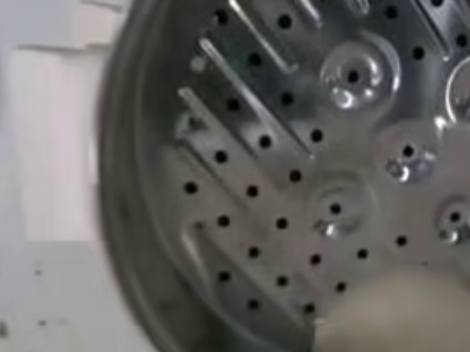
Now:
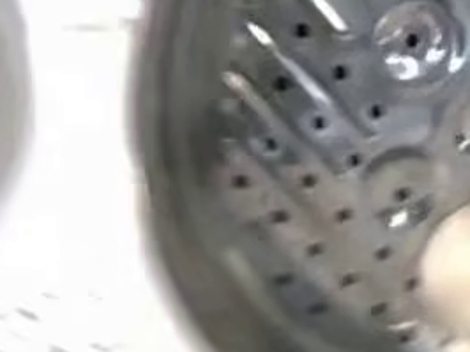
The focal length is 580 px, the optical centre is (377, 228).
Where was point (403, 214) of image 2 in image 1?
[335, 226]
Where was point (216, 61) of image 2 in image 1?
[176, 77]
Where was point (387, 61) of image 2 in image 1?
[331, 91]
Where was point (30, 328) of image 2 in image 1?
out of view
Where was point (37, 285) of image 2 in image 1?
out of view
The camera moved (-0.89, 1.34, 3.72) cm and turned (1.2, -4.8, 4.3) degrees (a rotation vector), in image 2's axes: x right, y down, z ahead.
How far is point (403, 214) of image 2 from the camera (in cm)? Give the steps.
In image 1: (335, 226)
Lens distortion: small
With the camera's turn undone = (335, 226) rotated by (-1.2, 4.8, -4.3) degrees = (384, 239)
Disparity in y = 239 − 214 = 25 px
Pixels from centre = 239 − 228 = 11 px
Depth = (focal length × move down − pixels from centre × move ahead) ÷ disparity = (580 × 1.34 − 11 × 3.72) ÷ 25 = (777.2 − 40.92) ÷ 25 = 736.28 ÷ 25 = 29.5 cm
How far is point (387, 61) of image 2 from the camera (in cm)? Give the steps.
In image 1: (331, 91)
Lens distortion: small
With the camera's turn undone = (331, 91) rotated by (-1.2, 4.8, -4.3) degrees = (370, 106)
Disparity in y = 106 − 61 = 45 px
Pixels from centre = 106 − 228 = -122 px
Depth = (focal length × move down − pixels from centre × move ahead) ÷ disparity = (580 × 1.34 − (-122) × 3.72) ÷ 45 = (777.2 − (-453.84)) ÷ 45 = 1231.04 ÷ 45 = 27.4 cm
